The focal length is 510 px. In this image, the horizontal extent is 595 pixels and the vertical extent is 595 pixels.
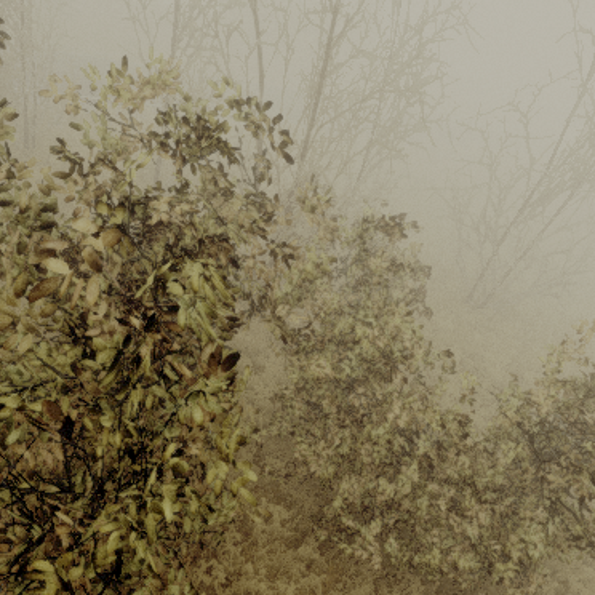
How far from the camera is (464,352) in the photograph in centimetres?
1504

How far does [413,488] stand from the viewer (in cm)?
771

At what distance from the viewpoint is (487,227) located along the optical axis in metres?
16.1

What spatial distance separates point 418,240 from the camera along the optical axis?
68.2 ft

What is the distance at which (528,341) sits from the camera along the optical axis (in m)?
16.8

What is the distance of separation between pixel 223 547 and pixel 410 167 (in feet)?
86.4

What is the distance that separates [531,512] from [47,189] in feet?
22.8

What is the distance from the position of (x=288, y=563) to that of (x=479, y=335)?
10641 mm

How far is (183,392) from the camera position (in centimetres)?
286

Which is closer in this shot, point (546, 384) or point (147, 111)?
point (546, 384)

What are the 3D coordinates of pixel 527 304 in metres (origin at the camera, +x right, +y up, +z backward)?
(8.13, -0.44, -19.03)

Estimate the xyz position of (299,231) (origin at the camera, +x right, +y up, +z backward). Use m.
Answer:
(0.01, 1.30, -11.23)

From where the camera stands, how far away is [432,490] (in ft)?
23.1

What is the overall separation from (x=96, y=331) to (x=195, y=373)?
8.52ft

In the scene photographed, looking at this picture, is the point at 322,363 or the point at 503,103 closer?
the point at 322,363

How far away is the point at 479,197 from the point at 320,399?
78.5 feet

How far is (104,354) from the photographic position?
6.69 ft

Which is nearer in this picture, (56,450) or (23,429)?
(23,429)

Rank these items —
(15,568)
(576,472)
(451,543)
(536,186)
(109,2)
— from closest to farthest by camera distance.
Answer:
1. (15,568)
2. (576,472)
3. (451,543)
4. (536,186)
5. (109,2)

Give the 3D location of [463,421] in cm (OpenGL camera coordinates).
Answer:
(234, -182, -728)

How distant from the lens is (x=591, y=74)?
14.0m

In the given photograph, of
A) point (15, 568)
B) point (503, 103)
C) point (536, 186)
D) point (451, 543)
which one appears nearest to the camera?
point (15, 568)
